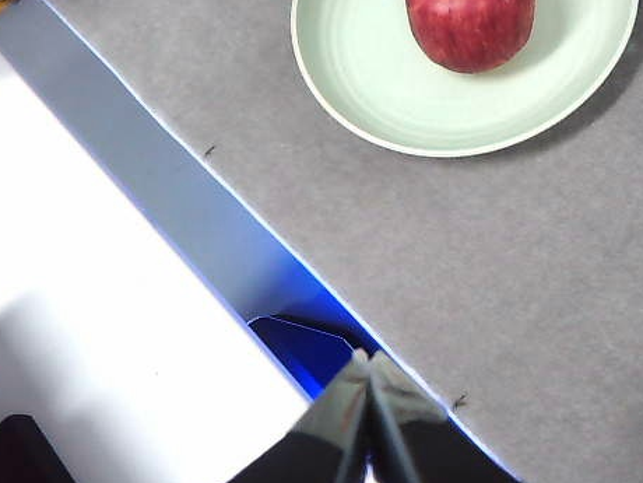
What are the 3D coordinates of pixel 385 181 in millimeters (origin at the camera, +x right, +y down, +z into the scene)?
(38, -36, 371)

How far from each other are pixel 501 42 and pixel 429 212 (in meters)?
0.098

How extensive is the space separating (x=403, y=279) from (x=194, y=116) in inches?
6.93

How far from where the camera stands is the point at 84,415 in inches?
15.24

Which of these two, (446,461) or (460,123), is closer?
(446,461)

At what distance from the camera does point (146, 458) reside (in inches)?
14.64

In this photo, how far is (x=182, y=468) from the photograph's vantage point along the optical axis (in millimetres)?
364

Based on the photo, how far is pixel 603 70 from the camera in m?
0.328

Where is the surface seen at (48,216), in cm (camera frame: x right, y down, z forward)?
(-17.7, -1.6, 42.8)

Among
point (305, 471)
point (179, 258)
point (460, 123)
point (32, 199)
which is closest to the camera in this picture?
point (305, 471)

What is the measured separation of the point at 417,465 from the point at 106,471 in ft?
1.115

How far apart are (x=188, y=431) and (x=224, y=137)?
0.590ft

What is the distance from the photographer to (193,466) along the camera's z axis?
14.26 inches

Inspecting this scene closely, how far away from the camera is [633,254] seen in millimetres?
320

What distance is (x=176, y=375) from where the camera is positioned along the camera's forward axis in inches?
14.84

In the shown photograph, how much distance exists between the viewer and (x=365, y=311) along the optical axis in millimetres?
351

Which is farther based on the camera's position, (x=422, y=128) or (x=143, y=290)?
(x=143, y=290)

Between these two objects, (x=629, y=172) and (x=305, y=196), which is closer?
(x=629, y=172)

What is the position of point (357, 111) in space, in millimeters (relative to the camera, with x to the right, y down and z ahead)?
(22, -79, 382)

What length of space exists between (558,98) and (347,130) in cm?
12.4

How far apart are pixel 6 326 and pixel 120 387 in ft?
0.307

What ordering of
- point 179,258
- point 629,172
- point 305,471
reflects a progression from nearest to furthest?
1. point 305,471
2. point 629,172
3. point 179,258

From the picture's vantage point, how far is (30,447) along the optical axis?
393mm
